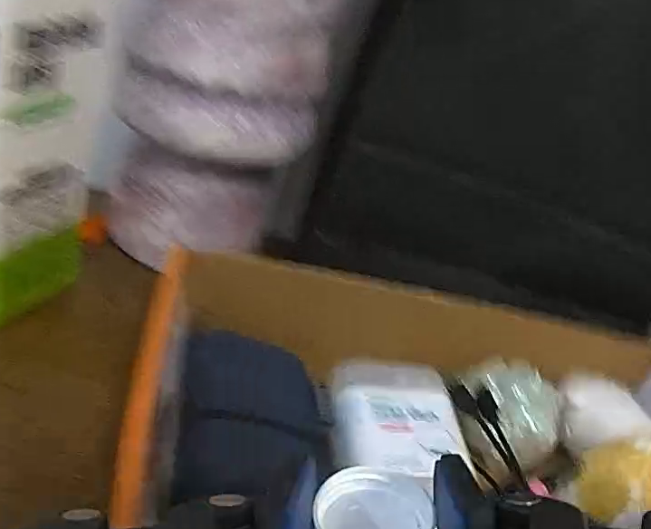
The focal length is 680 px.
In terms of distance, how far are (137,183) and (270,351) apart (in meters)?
0.15

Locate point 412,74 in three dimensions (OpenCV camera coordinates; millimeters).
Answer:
(48, -107, 369)

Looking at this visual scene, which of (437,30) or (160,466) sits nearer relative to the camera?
(160,466)

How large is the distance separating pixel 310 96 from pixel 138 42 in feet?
0.35

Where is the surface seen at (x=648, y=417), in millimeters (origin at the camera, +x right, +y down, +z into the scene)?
(195, 91, 370)

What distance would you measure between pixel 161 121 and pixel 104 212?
0.13 meters

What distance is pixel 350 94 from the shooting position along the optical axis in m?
0.39

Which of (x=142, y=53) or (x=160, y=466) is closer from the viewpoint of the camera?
(x=160, y=466)

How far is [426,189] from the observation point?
15.90 inches

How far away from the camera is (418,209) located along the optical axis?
1.347 feet

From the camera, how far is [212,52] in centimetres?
34.8

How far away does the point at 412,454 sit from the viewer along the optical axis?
1.002ft

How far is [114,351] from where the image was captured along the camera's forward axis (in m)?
0.36

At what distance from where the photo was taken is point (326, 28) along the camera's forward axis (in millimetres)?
368

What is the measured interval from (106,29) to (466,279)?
26.6cm

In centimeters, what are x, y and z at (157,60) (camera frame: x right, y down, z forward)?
(-9.4, -11.4, 35.8)

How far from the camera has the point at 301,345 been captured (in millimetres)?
374

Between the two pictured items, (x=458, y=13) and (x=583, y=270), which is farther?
(x=583, y=270)

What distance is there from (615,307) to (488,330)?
0.376 feet

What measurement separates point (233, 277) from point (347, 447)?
0.11m

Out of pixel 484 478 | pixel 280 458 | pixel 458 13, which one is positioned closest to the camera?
pixel 280 458

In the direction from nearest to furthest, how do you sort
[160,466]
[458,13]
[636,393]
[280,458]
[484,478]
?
[160,466] → [280,458] → [484,478] → [458,13] → [636,393]

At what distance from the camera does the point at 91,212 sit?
18.35 inches
